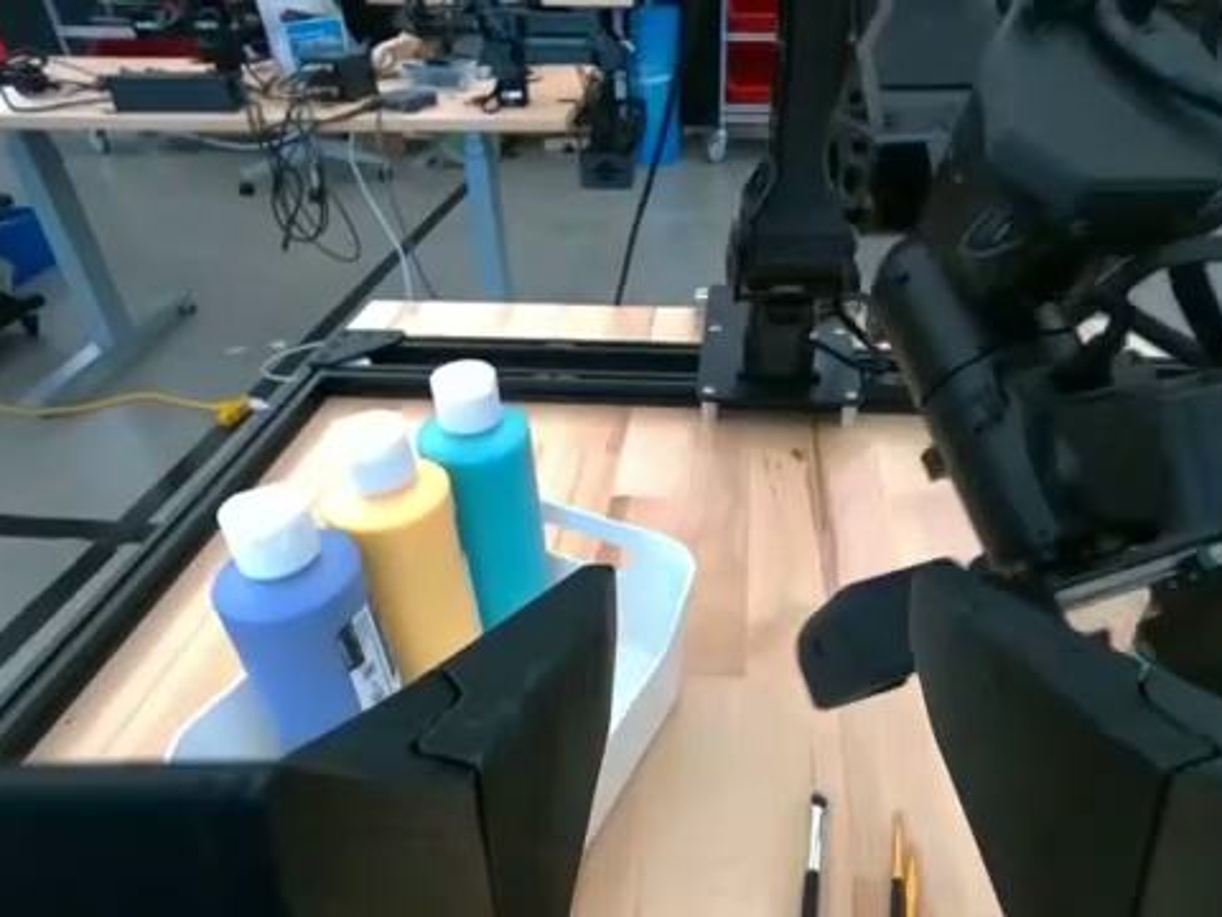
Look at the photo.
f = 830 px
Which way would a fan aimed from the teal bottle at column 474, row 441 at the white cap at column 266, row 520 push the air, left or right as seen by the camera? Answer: left
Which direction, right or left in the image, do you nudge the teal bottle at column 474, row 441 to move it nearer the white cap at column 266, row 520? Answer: left
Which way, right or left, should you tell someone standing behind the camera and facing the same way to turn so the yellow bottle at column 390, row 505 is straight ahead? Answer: left
